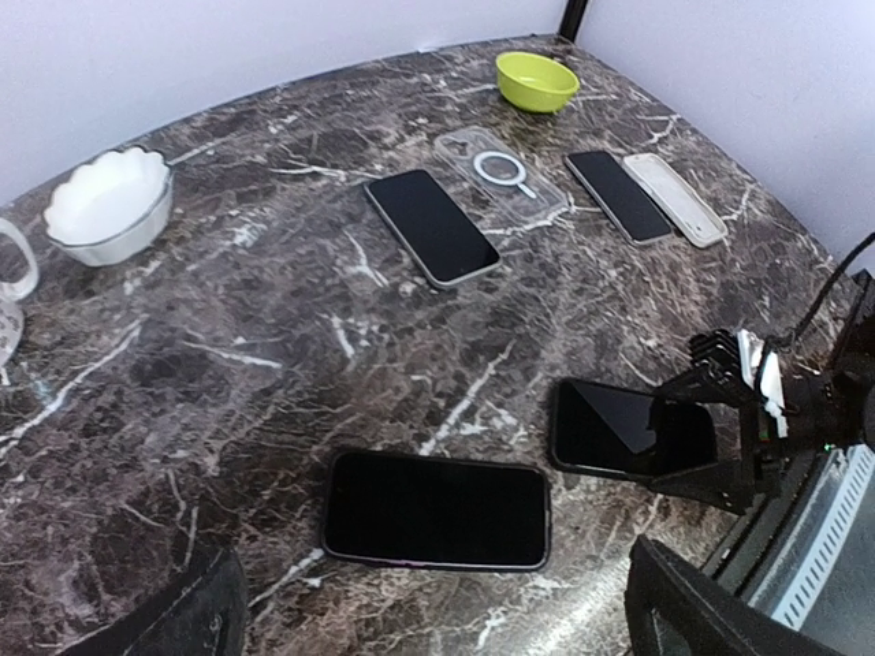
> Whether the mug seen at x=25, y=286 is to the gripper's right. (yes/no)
No.
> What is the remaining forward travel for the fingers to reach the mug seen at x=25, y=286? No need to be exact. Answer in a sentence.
The forward offset of the mug seen at x=25, y=286 from the gripper's fingertips along the gripper's axis is 23 centimeters.
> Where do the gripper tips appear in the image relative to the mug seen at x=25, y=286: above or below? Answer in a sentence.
The gripper tips appear below the mug seen at x=25, y=286 in the image.
